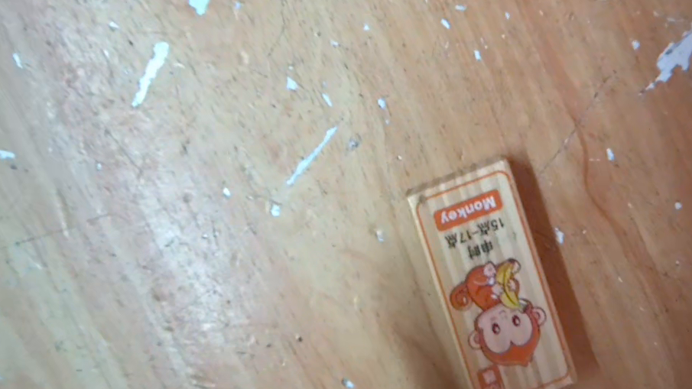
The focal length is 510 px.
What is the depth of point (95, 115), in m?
0.151
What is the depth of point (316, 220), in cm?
15.4
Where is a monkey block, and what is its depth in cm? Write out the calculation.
Position in the image: (496, 305)
Opposite edges: (440, 304), (542, 271)
Size in pixels = sqrt((542 - 440)^2 + (304 - 271)^2) = 107 px
Actual size ≈ 3.0 cm
Depth = focal length * actual size / size in pixels = 510 * 3.0 / 107 = 14.3 cm
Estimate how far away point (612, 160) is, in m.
0.155
